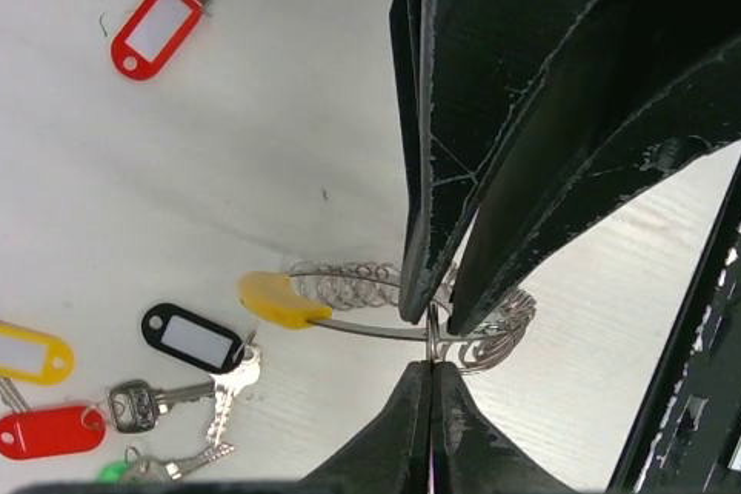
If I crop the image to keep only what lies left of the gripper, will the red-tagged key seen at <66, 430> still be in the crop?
yes
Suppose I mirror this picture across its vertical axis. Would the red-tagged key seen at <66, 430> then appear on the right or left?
right
